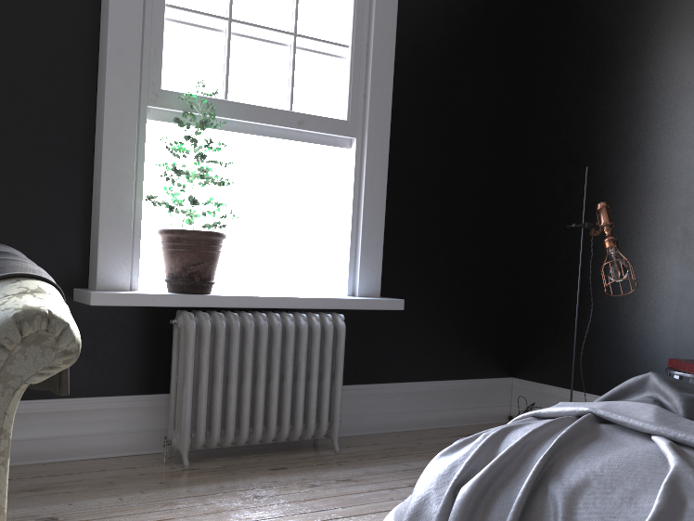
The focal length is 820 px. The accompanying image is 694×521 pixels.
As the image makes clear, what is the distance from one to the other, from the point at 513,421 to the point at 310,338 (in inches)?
79.1

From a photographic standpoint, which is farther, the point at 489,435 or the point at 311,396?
the point at 311,396

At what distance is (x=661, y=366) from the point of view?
5.16m

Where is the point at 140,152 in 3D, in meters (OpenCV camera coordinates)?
(-1.10, -0.57, 4.38)

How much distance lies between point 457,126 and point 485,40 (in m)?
0.67

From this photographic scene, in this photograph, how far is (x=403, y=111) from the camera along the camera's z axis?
5503 mm

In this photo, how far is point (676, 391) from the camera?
2.73 metres

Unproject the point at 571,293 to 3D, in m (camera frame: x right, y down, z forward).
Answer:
(1.57, 0.23, 5.77)

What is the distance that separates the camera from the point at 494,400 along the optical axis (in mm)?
6056

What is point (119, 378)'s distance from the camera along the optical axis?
4464 mm

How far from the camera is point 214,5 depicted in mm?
4618

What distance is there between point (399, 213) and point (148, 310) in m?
1.84

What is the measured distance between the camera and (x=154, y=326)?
4.57m

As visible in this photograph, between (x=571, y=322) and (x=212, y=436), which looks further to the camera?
(x=571, y=322)

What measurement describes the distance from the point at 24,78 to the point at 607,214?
3211 millimetres

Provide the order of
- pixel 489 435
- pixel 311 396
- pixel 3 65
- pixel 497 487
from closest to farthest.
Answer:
pixel 497 487
pixel 489 435
pixel 3 65
pixel 311 396

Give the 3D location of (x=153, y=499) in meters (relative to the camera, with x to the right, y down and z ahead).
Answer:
(-0.89, 1.10, 3.73)

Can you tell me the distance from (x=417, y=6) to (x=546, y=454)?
3.85 m

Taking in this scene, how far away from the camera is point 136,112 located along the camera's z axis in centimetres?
433

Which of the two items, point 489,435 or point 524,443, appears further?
point 489,435

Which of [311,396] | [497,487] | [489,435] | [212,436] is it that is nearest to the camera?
[497,487]

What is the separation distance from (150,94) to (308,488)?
2.22 meters

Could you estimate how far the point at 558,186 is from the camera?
5.93m
